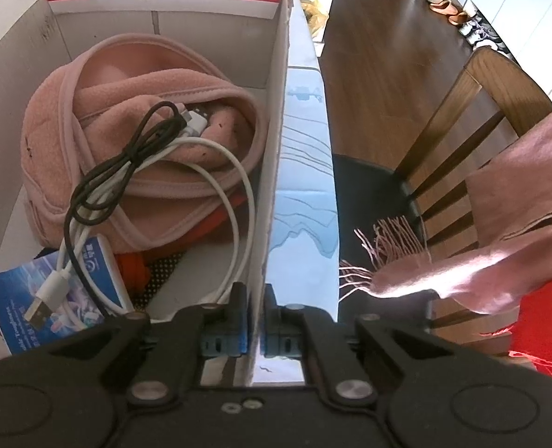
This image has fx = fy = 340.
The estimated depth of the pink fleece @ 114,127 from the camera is 16.4 cm.
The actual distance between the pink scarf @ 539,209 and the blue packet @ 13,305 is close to 53.1 cm.
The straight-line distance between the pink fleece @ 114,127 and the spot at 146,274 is 8.7 cm.
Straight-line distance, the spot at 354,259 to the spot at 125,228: 49.9 cm.
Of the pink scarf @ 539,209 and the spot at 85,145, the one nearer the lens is the spot at 85,145.
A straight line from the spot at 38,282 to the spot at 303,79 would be 29.1 cm long.
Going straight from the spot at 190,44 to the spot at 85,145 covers 15.4 cm.
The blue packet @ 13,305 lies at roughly 13.2 cm from the camera.
